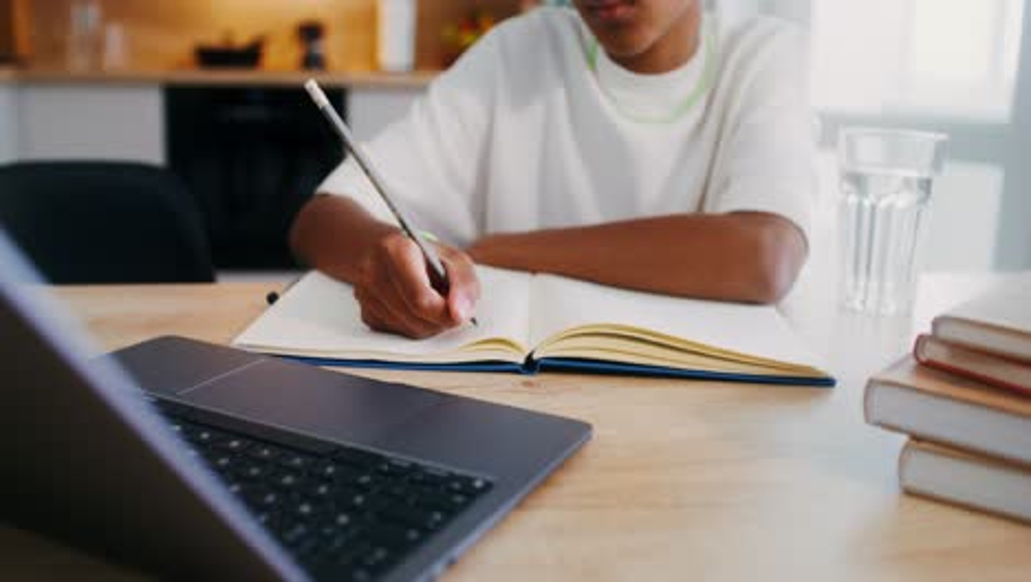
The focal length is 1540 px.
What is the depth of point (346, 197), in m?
1.190
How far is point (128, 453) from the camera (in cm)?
59.4
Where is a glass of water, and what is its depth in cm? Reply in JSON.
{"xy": [884, 214], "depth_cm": 109.0}
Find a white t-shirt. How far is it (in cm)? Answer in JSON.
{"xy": [598, 133], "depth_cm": 134.8}
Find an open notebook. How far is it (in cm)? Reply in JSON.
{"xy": [547, 333], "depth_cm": 91.8}
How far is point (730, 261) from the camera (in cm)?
103.4
